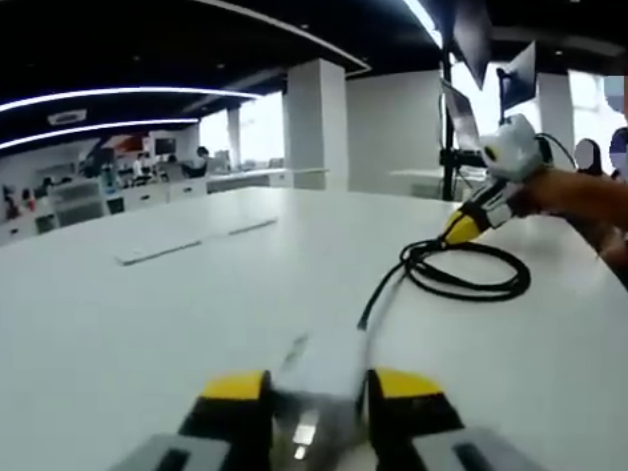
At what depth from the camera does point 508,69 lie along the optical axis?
47.14 inches

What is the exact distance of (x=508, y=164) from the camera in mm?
284

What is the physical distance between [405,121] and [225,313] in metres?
4.958

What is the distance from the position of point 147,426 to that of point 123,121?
674.2 cm

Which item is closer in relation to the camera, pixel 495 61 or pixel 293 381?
pixel 293 381

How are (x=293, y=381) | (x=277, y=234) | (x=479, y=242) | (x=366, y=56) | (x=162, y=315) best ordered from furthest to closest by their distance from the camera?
(x=366, y=56), (x=277, y=234), (x=479, y=242), (x=162, y=315), (x=293, y=381)

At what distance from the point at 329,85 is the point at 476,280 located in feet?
15.286

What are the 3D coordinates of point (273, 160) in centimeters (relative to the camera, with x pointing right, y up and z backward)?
(-81.1, 150.5, -542.3)

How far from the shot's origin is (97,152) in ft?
14.793

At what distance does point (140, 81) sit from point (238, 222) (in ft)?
16.453

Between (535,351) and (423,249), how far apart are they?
0.672ft

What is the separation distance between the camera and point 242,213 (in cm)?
63.5

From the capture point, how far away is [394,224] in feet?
1.603

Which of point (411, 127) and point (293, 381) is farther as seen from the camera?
point (411, 127)

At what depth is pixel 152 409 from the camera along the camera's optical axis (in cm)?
10.8

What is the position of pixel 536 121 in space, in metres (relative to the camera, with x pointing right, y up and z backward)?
(3.427, 1.776, -3.010)

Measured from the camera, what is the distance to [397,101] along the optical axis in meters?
4.415

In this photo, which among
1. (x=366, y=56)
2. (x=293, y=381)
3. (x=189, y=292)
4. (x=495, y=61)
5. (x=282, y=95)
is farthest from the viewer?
(x=282, y=95)

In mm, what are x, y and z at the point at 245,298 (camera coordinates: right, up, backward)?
(-60, -55, -236)

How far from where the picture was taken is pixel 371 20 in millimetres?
2827

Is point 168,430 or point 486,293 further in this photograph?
point 486,293

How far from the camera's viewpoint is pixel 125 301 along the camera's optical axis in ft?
0.732

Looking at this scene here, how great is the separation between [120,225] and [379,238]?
62.2 cm
